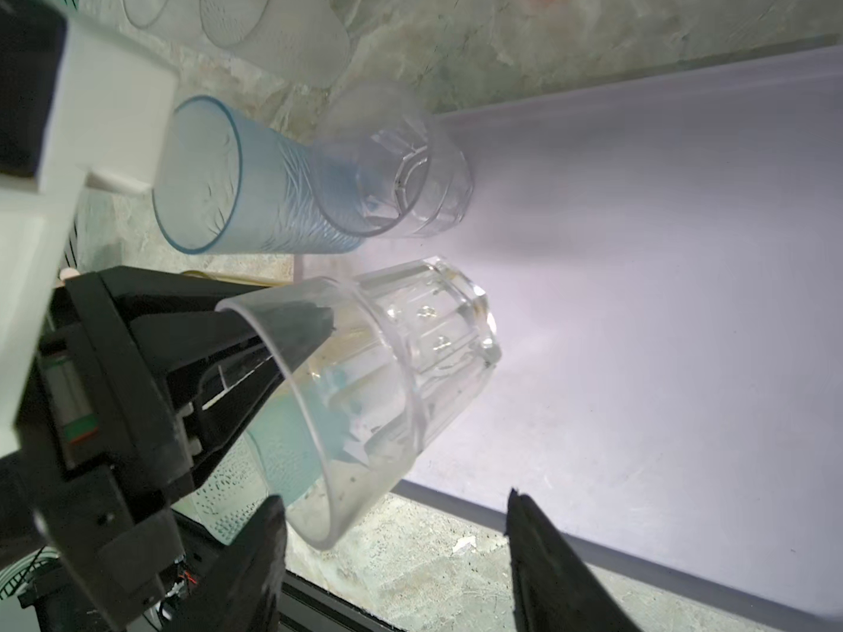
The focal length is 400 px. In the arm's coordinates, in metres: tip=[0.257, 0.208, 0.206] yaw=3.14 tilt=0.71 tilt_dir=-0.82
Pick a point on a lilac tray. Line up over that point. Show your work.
Lilac tray: pixel (696, 238)
Where the gripper would land: (542, 377)
Error right in the picture ≈ 0.083 m
Error up in the picture ≈ 0.079 m
Picture right, in the arm's axes = (cos(yaw), sin(yaw)) = (cos(3.14), sin(3.14)) = (-1.000, 0.002)
Picture up, in the arm's axes = (-sin(yaw), cos(yaw)) = (-0.002, -1.000)
Move = error right × picture right + error up × picture up = 0.083 × (-1.000, 0.002) + 0.079 × (-0.002, -1.000) = (-0.083, -0.079) m
Target = tip + move = (0.257, 0.208) + (-0.083, -0.079) = (0.174, 0.129) m
Length of the move = √((-0.083)² + (-0.079)²) = 0.115 m
Lined up before moving (within 0.02 m)? 0.115 ≥ 0.02, so no
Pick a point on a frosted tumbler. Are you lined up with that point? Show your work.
Frosted tumbler: pixel (249, 196)
Where the gripper would land: (542, 377)
Error right in the picture ≈ -0.121 m
Error up in the picture ≈ 0.100 m
Picture right, in the arm's axes = (cos(yaw), sin(yaw)) = (cos(3.14), sin(3.14)) = (-1.000, 0.002)
Picture up, in the arm's axes = (-sin(yaw), cos(yaw)) = (-0.002, -1.000)
Move = error right × picture right + error up × picture up = -0.121 × (-1.000, 0.002) + 0.100 × (-0.002, -1.000) = (0.121, -0.100) m
Target = tip + move = (0.257, 0.208) + (0.121, -0.100) = (0.378, 0.108) m
Length of the move = √(0.121² + (-0.100)²) = 0.157 m
Lined up (within 0.02 m)? 0.157 ≥ 0.02, so no
